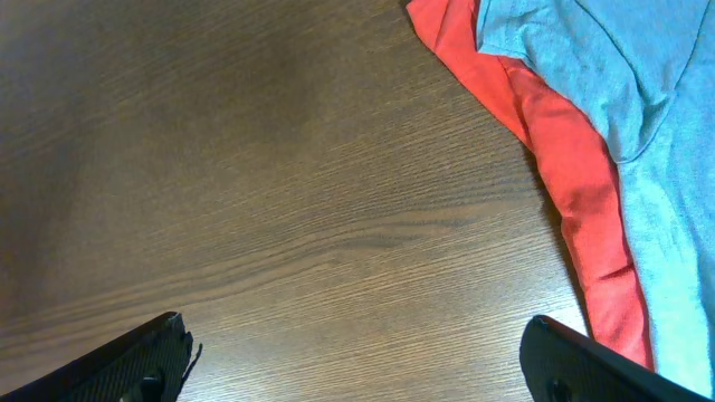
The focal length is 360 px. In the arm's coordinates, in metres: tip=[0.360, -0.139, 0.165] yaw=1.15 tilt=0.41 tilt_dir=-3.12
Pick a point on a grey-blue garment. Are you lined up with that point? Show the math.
Grey-blue garment: pixel (621, 54)
Going straight down, the gripper lands at: (398, 233)
Error right in the image ≈ 0.128 m
Error up in the image ≈ 0.112 m
Image right, in the arm's axes = (cos(yaw), sin(yaw)) = (cos(1.15), sin(1.15)) = (0.408, 0.913)
Image up, in the arm's axes = (-sin(yaw), cos(yaw)) = (-0.913, 0.408)
Move = error right · image right + error up · image up = 0.128 · (0.408, 0.913) + 0.112 · (-0.913, 0.408) = (-0.050, 0.163) m
New position = tip + move = (0.360, -0.139) + (-0.050, 0.163) = (0.310, 0.024) m
Length of the move = √((-0.050)² + 0.163²) = 0.170 m
Lined up (within 0.02 m)? 0.170 ≥ 0.02, so no
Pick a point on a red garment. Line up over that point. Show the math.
Red garment: pixel (550, 124)
Going straight down, the gripper lands at: (398, 233)
Error right in the image ≈ 0.094 m
Error up in the image ≈ 0.074 m
Image right, in the arm's axes = (cos(yaw), sin(yaw)) = (cos(1.15), sin(1.15)) = (0.408, 0.913)
Image up, in the arm's axes = (-sin(yaw), cos(yaw)) = (-0.913, 0.408)
Move = error right · image right + error up · image up = 0.094 · (0.408, 0.913) + 0.074 · (-0.913, 0.408) = (-0.029, 0.116) m
New position = tip + move = (0.360, -0.139) + (-0.029, 0.116) = (0.331, -0.023) m
Length of the move = √((-0.029)² + 0.116²) = 0.120 m
Lined up before the move (within 0.02 m)? 0.120 ≥ 0.02, so no
